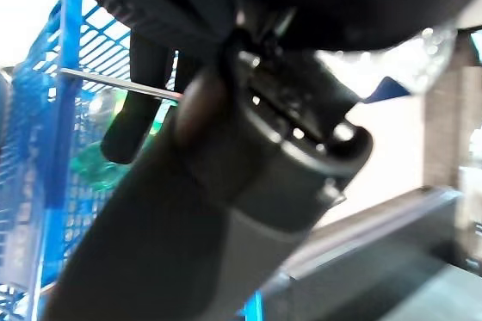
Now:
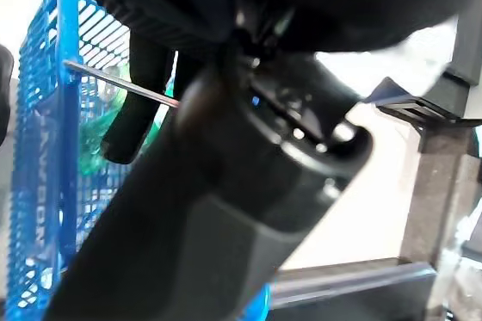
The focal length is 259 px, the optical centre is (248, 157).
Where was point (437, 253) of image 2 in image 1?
[456, 173]
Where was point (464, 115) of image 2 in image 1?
[462, 26]
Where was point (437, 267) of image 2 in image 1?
[459, 186]
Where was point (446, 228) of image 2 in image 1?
[460, 146]
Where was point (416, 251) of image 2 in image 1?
[435, 177]
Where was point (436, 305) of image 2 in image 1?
[466, 222]
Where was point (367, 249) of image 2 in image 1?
[387, 188]
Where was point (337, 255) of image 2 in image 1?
[359, 203]
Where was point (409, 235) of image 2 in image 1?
[426, 163]
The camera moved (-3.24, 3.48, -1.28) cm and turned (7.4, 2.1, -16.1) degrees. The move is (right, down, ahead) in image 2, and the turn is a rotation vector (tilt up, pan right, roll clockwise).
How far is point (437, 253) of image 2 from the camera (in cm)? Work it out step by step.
In image 1: (456, 173)
Lens distortion: small
With the camera's turn undone = (456, 173) rotated by (-7.4, -2.1, 16.1) degrees = (430, 262)
Shift in y = 262 - 253 = 9 px, too small to triangulate
Depth by eye ≈ 103.4 cm
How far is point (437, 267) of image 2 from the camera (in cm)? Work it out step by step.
In image 1: (459, 186)
Lens distortion: small
With the camera's turn undone = (459, 186) rotated by (-7.4, -2.1, 16.1) degrees = (430, 276)
Shift in y = 276 - 267 = 9 px, too small to triangulate
Depth by eye ≈ 102.9 cm
